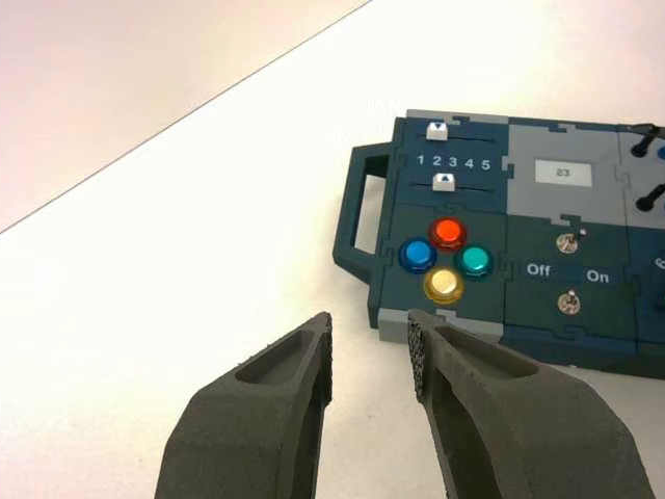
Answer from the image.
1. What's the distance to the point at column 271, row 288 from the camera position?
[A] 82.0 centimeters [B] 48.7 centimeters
B
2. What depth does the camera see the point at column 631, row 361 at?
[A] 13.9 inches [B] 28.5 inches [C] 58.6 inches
A
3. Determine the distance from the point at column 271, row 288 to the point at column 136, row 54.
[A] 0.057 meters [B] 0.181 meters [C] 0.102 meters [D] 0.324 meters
D
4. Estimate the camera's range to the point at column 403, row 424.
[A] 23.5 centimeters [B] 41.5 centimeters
B
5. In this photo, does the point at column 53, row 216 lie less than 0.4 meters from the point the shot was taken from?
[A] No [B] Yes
A
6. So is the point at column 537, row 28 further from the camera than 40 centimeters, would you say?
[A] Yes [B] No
A
